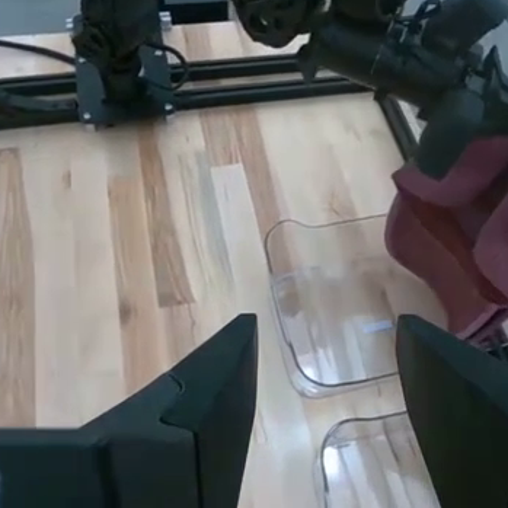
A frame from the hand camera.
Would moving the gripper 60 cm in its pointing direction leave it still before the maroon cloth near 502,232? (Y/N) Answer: N.
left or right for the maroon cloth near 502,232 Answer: Hmm, right.
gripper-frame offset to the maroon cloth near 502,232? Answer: It's 16.9 cm right, 6.7 cm down and 27.1 cm forward in the gripper's frame.
